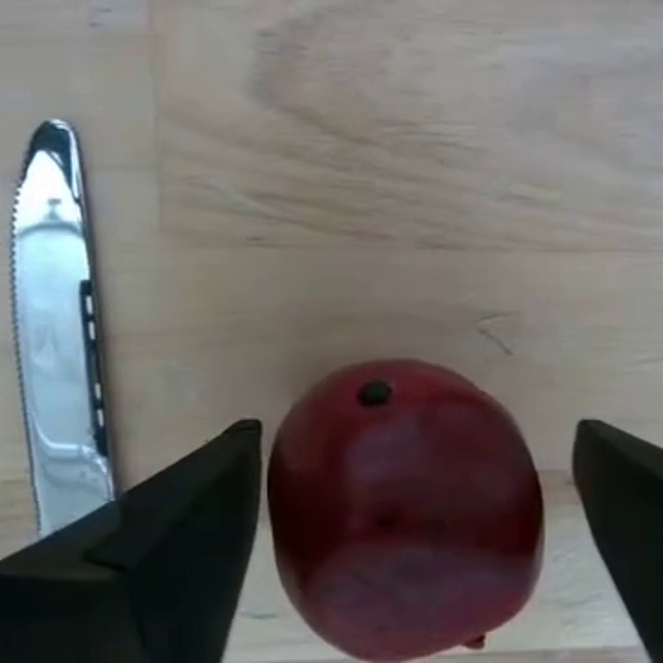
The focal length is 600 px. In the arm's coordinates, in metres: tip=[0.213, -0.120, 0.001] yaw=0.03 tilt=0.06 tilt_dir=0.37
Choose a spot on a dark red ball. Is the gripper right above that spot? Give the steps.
Dark red ball: pixel (404, 501)
Spot straight below the gripper: (415, 441)
Gap right in the picture ≈ -0.005 m
Gap up in the picture ≈ 0.002 m
Picture right, in the arm's axes = (cos(yaw), sin(yaw)) = (cos(0.03), sin(0.03)) = (1.000, 0.030)
Picture up, in the arm's axes = (-sin(yaw), cos(yaw)) = (-0.030, 1.000)
Move = gap right × picture right + gap up × picture up = -0.005 × (1.000, 0.030) + 0.002 × (-0.030, 1.000) = (-0.005, 0.002) m
Goal = tip + move = (0.213, -0.120) + (-0.005, 0.002) = (0.208, -0.118) m
Length of the move = √((-0.005)² + 0.002²) = 0.005 m
Lined up (within 0.02 m)? 0.005 < 0.02, so yes
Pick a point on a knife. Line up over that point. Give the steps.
Knife: pixel (67, 332)
Spot straight below the gripper: (415, 441)
Gap right in the picture ≈ -0.067 m
Gap up in the picture ≈ 0.017 m
Picture right, in the arm's axes = (cos(yaw), sin(yaw)) = (cos(0.03), sin(0.03)) = (1.000, 0.030)
Picture up, in the arm's axes = (-sin(yaw), cos(yaw)) = (-0.030, 1.000)
Move = gap right × picture right + gap up × picture up = -0.067 × (1.000, 0.030) + 0.017 × (-0.030, 1.000) = (-0.068, 0.015) m
Goal = tip + move = (0.213, -0.120) + (-0.068, 0.015) = (0.145, -0.105) m
Length of the move = √((-0.068)² + 0.015²) = 0.070 m
Already lined up (within 0.02 m)? 0.070 ≥ 0.02, so no
